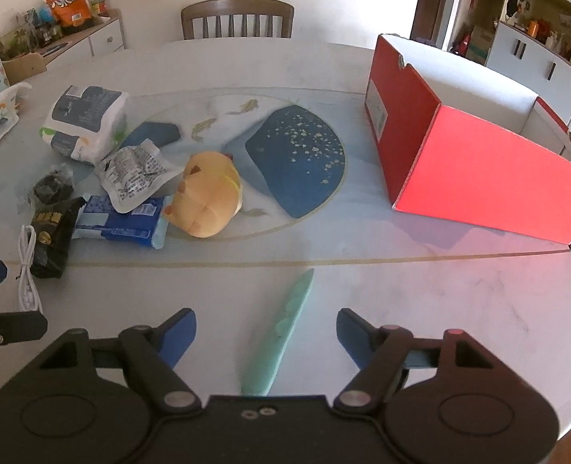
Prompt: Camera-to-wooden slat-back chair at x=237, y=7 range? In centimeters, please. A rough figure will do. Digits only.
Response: 93

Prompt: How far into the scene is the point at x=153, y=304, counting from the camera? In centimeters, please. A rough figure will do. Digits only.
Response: 18

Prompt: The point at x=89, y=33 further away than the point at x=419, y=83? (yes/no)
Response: yes

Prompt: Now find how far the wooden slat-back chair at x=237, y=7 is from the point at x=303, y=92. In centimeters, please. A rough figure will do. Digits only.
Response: 92

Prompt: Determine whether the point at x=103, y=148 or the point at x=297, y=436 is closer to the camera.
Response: point at x=297, y=436

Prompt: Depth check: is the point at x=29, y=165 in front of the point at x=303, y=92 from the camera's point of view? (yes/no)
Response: yes

